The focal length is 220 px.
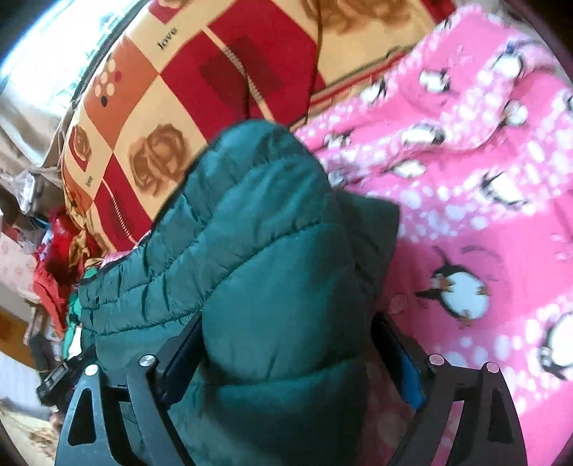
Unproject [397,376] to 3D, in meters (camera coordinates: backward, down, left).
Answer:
(-0.076, 0.053, -0.047)

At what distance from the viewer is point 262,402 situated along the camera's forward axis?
6.8 cm

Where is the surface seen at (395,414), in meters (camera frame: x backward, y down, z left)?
(-0.088, 0.088, -0.059)

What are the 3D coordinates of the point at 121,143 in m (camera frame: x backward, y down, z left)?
(-0.379, -0.272, 0.412)

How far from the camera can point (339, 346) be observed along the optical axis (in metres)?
0.073

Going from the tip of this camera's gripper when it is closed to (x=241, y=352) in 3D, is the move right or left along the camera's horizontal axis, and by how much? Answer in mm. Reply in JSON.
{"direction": "left", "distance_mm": 20}

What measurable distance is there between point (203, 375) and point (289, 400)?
4.9 centimetres

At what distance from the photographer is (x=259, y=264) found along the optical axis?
0.086 metres

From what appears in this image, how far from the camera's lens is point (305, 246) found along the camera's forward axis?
0.081 meters

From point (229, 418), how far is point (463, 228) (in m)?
0.193

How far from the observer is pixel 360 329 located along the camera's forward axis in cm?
7.9

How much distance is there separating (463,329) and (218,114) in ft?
1.413

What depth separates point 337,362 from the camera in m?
0.073

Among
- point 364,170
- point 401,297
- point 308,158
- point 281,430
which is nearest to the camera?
point 281,430

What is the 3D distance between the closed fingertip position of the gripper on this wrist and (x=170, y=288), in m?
0.080

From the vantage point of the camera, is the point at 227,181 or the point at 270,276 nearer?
the point at 270,276

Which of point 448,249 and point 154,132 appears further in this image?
point 154,132

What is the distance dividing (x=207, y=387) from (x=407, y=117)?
320mm

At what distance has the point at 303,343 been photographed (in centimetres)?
7.1

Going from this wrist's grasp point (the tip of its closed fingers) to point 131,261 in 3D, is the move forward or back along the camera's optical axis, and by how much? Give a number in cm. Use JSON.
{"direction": "forward", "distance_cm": 5.2}

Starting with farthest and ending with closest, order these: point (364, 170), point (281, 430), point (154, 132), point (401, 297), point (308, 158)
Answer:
point (154, 132), point (364, 170), point (401, 297), point (308, 158), point (281, 430)

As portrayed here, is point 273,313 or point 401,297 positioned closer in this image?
point 273,313

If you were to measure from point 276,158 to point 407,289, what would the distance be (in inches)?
4.49

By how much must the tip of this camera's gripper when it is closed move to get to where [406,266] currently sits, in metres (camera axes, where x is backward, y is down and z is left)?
(-0.010, -0.028, -0.081)

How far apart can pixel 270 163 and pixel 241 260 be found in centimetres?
4.9

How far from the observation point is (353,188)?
0.219 metres

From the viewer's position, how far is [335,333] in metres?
0.073
